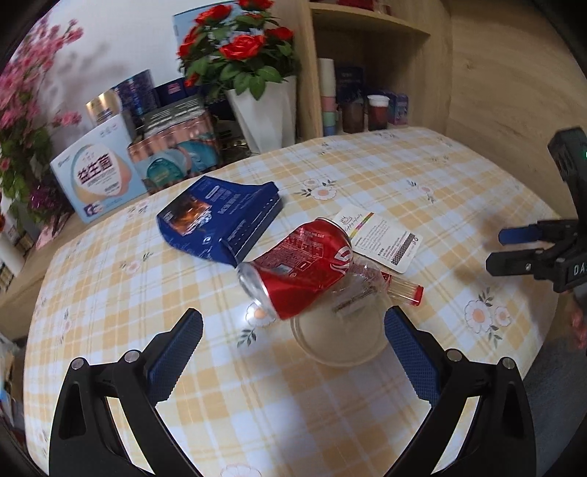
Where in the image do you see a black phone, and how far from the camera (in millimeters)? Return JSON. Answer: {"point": null, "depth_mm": null}
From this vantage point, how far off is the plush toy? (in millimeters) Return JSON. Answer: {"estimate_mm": null}
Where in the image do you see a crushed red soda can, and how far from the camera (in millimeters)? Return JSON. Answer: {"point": [305, 268], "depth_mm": 185}
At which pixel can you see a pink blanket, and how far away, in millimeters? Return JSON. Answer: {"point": null, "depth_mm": null}
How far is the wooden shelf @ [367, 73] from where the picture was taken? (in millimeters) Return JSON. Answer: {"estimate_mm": 700}
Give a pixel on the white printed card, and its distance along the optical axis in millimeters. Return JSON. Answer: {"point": [385, 244], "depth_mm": 235}
